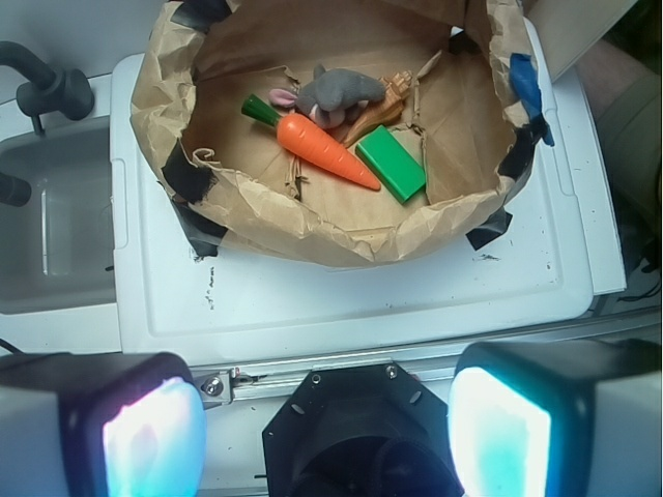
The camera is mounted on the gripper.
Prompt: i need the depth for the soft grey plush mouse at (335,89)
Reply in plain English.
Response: From where the picture was taken, the soft grey plush mouse at (335,89) is about 24.2 centimetres away.

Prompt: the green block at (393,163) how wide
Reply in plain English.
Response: The breadth of the green block at (393,163) is about 3.2 centimetres.

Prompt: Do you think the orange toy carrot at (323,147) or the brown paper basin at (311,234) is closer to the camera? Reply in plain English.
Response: Of the orange toy carrot at (323,147) and the brown paper basin at (311,234), the camera is closer to the brown paper basin.

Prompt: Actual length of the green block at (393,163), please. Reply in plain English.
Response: The longest measurement of the green block at (393,163) is around 6.2 centimetres.

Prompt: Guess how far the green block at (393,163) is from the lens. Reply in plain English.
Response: Measured from the camera, the green block at (393,163) is 27.5 centimetres away.

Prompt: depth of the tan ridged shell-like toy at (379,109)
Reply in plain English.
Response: The photo places the tan ridged shell-like toy at (379,109) at a depth of 27.6 centimetres.

